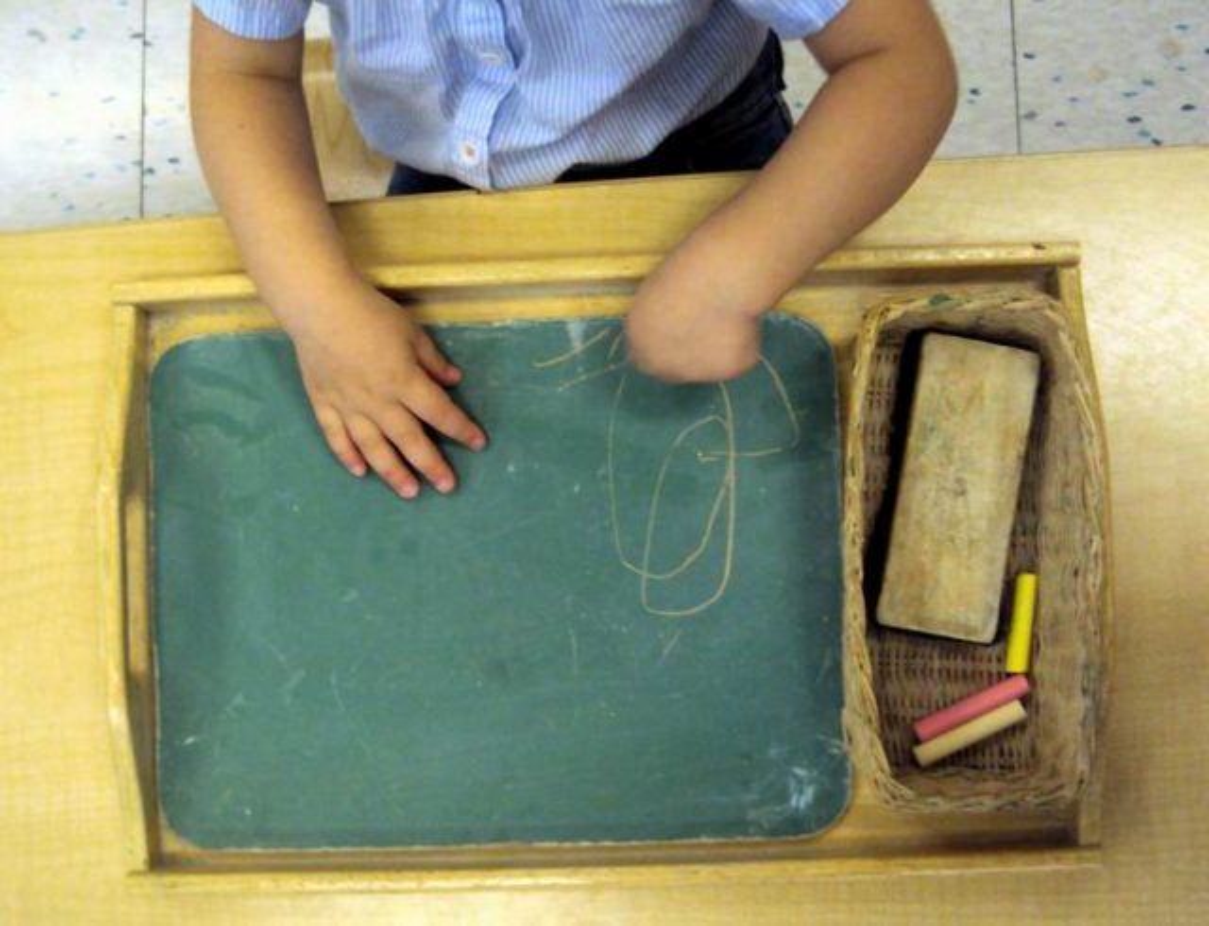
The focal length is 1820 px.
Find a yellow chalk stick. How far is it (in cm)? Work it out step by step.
Position in the image: (970, 734)
Edges: (915, 758), (1022, 707)
Size in pixels = √((1022 - 915)² + (758 - 707)²) = 119 px
Real size ≈ 5.2 cm
Depth = focal length · real size / size in pixels = 1820 · 5.2 / 119 = 79.5 cm
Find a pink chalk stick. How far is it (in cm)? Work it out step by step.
Position in the image: (970, 707)
Edges: (915, 734), (1026, 681)
Size in pixels = √((1026 - 915)² + (734 - 681)²) = 123 px
Real size ≈ 5.4 cm
Depth = focal length · real size / size in pixels = 1820 · 5.4 / 123 = 79.9 cm
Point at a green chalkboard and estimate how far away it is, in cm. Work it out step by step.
Position in the image: (503, 605)
Edges: (157, 622), (837, 588)
Size in pixels = √((837 - 157)² + (622 - 588)²) = 681 px
Real size ≈ 30.6 cm
Depth = focal length · real size / size in pixels = 1820 · 30.6 / 681 = 81.8 cm
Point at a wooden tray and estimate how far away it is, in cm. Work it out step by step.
Position in the image: (537, 864)
Edges: (106, 562), (1104, 622)
Size in pixels = √((1104 - 106)² + (622 - 562)²) = 1000 px
Real size ≈ 44.7 cm
Depth = focal length · real size / size in pixels = 1820 · 44.7 / 1000 = 81.4 cm
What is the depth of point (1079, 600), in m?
0.773
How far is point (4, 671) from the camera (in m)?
0.838
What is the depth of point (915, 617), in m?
0.800
